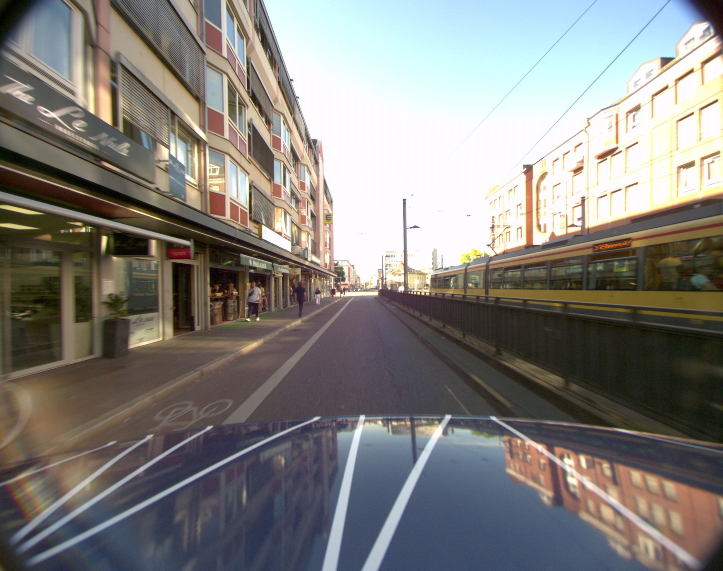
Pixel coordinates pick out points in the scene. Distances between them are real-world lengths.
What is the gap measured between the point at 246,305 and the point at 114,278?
5.58 m

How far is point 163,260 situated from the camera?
701 centimetres

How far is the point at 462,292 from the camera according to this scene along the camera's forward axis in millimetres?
20291

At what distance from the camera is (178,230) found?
6379 millimetres

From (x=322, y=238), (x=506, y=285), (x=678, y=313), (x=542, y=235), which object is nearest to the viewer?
(x=678, y=313)

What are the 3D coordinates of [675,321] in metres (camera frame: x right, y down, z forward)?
(7.87, 0.85, 6.39)

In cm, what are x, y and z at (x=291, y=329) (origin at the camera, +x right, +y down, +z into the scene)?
(-296, 170, 1053)

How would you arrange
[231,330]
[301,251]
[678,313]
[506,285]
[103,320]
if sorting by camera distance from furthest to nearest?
[301,251] → [506,285] → [231,330] → [678,313] → [103,320]

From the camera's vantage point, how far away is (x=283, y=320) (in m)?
12.5

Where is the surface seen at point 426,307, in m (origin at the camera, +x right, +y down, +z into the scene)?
(2.20, 0.67, 8.83)

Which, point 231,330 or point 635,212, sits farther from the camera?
point 635,212

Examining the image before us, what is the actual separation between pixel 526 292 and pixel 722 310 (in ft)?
22.2

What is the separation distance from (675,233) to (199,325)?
13856mm

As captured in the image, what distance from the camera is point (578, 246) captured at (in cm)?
960

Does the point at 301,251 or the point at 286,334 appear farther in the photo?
the point at 301,251

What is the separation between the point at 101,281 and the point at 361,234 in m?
34.9

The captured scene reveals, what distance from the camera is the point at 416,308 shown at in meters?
10.6

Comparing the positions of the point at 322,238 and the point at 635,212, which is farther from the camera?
the point at 322,238

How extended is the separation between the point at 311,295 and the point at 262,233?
1639cm

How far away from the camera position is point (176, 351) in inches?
260

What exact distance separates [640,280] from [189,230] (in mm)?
12574

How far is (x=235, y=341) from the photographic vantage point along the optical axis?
777 cm

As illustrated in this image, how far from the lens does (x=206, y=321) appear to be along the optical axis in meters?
8.72
